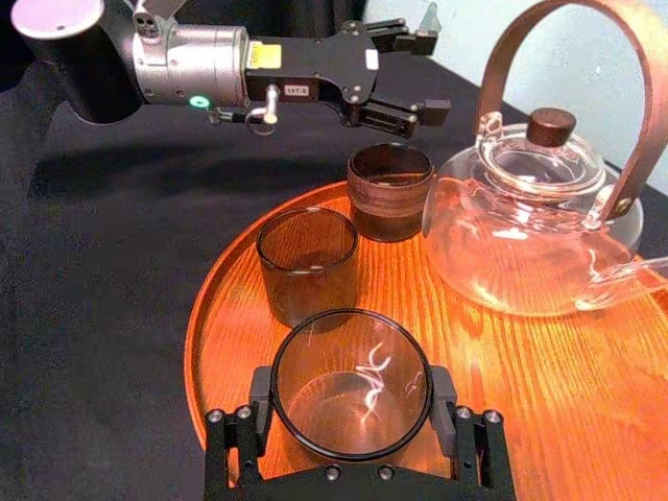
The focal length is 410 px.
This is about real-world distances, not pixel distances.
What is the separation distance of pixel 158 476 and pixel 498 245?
24.3cm

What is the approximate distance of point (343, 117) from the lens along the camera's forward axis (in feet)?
1.04

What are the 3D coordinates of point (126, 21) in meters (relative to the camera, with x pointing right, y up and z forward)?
(-0.149, 0.168, 0.290)

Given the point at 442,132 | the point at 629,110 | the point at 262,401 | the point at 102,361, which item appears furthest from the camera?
the point at 442,132

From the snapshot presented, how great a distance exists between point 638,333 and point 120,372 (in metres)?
0.35

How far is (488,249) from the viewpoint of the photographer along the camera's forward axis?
26.8cm

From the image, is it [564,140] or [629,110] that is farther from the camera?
[629,110]

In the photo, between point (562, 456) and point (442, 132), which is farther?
point (442, 132)

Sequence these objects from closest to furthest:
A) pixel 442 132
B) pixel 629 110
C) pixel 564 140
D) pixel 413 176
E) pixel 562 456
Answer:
pixel 562 456 → pixel 564 140 → pixel 413 176 → pixel 629 110 → pixel 442 132

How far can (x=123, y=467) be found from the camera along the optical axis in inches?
9.02

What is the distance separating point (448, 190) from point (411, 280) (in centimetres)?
7.5

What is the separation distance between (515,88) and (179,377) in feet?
1.82

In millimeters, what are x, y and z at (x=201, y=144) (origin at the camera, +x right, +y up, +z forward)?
(-169, 141, 514)

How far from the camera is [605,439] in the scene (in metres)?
0.23

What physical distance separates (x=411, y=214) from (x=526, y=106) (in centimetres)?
33.9

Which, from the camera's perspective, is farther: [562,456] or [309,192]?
[309,192]

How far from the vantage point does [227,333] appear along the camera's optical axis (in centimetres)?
29.1

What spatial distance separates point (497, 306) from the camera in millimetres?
284

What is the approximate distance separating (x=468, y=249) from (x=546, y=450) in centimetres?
12.6

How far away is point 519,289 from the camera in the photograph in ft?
0.88

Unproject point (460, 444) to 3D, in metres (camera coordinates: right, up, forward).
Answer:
(0.045, -0.067, 0.146)

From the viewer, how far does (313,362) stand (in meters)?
0.20

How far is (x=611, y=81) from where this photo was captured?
0.43 meters
